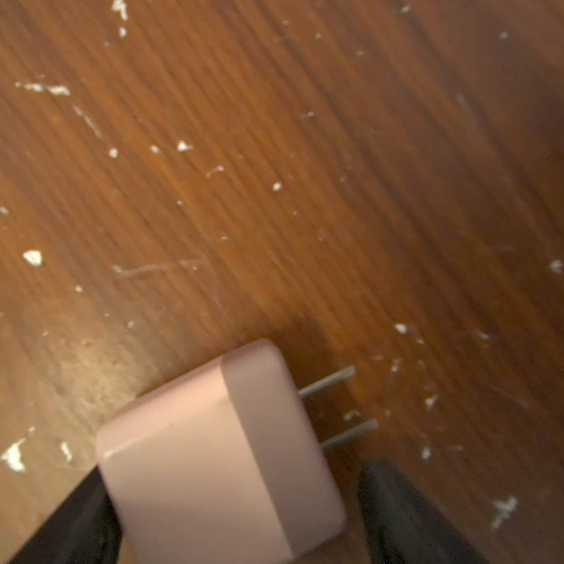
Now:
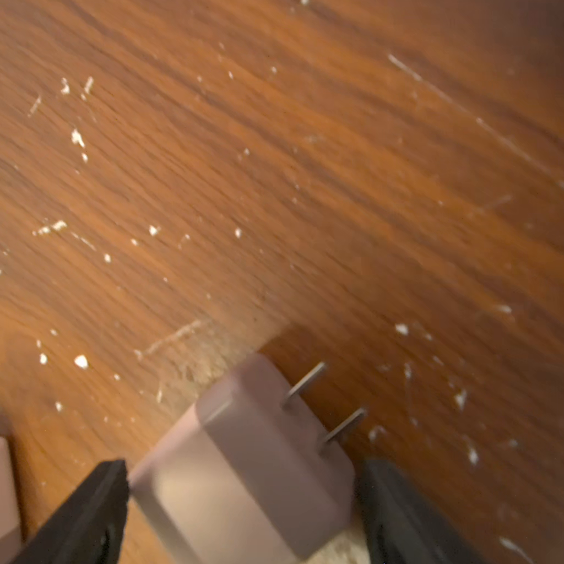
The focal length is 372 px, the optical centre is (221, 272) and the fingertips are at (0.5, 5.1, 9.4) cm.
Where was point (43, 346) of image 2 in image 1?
out of view
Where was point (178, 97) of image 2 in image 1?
[257, 27]
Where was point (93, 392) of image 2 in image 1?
[37, 298]
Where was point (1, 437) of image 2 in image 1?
out of view
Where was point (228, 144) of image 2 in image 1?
[295, 98]
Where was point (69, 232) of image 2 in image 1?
[70, 104]
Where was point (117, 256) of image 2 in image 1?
[127, 156]
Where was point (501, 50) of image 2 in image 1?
[536, 134]
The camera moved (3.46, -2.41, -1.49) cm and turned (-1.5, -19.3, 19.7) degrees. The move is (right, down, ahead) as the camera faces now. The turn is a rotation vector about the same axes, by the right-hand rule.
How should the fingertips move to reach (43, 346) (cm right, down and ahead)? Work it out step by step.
In image 1: out of view, so can't triangulate
Depth by eye: about 13.7 cm
Right of the camera = (x - centre x) * depth / focal length = (43 - 221) * 13.7 / 372 = -6.6 cm
Down from the camera = (y - centre y) * depth / focal length = (346 - 272) * 13.7 / 372 = 2.7 cm
From the fingertips = (right, down, depth) - fingertips = (-6.6, 2.7, 13.7) - (0.5, 5.1, 9.4) = (-7.1, -2.4, 4.3) cm
If I closed now, would that point be between the fingertips? no
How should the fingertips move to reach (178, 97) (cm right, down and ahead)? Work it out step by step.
In image 1: (257, 27)
Lens distortion: small
Corrected for the turn = (257, 27) rotated by (1.5, 19.3, -19.7) degrees = (295, -21)
Shift in y = -21 - 97 = -118 px
Pixels from centre = -21 - 272 = -293 px
Depth = (focal length * move down - pixels from centre * move ahead) / shift = (372 * (-2.41) - (-293) * (-1.49)) / (-118) = (-896.52 - 436.57) / (-118) = -1333.09 / (-118) = 11.3 cm
Right of the camera: about -1.3 cm
Down from the camera: about -5.0 cm
From the fingertips = (right, down, depth) - fingertips = (-1.3, -5.0, 11.3) - (0.5, 5.1, 9.4) = (-1.8, -10.1, 1.9) cm
If I closed now, would that point be between the fingertips? no
